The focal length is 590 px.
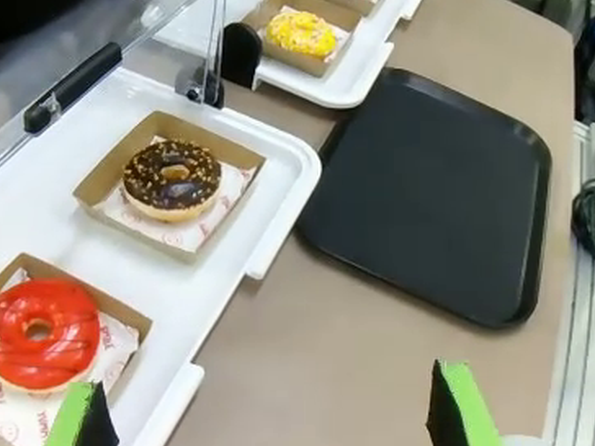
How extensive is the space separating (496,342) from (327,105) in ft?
1.05

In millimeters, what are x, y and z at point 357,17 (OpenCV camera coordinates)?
(87, -290, 797)

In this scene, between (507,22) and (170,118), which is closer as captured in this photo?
(170,118)

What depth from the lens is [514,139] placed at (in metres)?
0.72

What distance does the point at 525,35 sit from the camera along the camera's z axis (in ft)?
3.11

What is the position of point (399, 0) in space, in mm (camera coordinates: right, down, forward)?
(165, -349, 878)

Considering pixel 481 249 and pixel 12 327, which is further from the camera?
pixel 481 249

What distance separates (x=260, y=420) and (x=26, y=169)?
0.33 m

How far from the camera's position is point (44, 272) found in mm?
444

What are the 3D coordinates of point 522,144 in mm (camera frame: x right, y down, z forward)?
(289, -100, 717)

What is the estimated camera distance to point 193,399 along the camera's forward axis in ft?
1.42

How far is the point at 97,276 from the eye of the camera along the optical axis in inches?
18.66

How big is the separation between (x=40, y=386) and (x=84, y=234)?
15.9 centimetres

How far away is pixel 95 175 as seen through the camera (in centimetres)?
51.3

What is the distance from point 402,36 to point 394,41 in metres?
0.02

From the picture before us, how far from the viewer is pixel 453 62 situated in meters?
0.82

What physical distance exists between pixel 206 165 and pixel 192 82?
10.3 centimetres

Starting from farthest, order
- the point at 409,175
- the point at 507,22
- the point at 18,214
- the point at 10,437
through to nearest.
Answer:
the point at 507,22
the point at 409,175
the point at 18,214
the point at 10,437

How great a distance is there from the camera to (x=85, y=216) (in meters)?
0.51

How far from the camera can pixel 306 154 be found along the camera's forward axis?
594 millimetres

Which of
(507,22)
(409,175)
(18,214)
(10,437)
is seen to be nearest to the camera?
(10,437)

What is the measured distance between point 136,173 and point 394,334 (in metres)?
0.27

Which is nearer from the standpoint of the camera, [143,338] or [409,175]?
[143,338]
